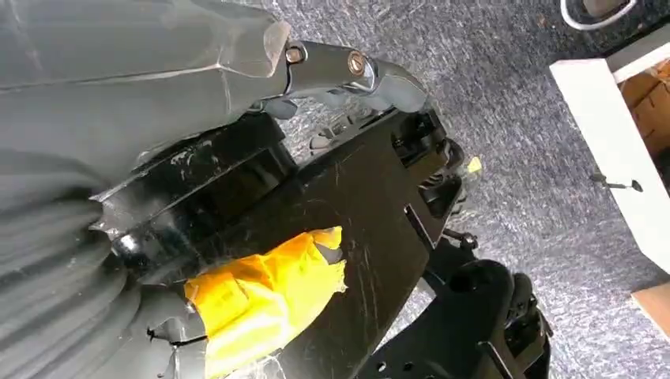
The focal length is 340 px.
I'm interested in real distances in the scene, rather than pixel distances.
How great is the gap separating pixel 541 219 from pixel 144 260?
480mm

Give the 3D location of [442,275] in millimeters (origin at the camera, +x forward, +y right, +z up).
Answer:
(289, 84, -69)

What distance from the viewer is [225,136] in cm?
13.2

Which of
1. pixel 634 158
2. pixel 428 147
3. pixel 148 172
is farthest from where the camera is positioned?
pixel 634 158

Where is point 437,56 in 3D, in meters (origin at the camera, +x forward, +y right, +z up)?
(0.431, 0.119, 0.177)

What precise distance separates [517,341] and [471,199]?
279 millimetres

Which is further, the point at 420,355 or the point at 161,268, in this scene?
the point at 420,355

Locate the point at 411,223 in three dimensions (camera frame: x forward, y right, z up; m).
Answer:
(0.183, 0.036, -0.015)

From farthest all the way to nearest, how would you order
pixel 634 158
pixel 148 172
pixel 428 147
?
pixel 634 158, pixel 428 147, pixel 148 172

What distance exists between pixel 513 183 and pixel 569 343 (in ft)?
0.87

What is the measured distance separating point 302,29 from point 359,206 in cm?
37.6

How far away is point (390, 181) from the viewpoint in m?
0.18

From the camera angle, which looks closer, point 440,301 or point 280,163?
point 280,163

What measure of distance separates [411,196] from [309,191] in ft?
0.22

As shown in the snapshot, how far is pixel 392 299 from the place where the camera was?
163 mm

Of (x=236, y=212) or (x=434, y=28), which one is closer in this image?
(x=236, y=212)

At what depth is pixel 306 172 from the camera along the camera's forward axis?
0.15m

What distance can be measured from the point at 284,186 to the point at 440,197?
115 mm

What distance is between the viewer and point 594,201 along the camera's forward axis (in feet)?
1.43

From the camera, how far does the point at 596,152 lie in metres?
0.41

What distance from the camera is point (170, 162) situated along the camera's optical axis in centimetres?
12.2

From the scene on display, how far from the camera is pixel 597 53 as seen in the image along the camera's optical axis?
0.39 meters

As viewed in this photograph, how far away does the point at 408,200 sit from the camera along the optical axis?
187mm
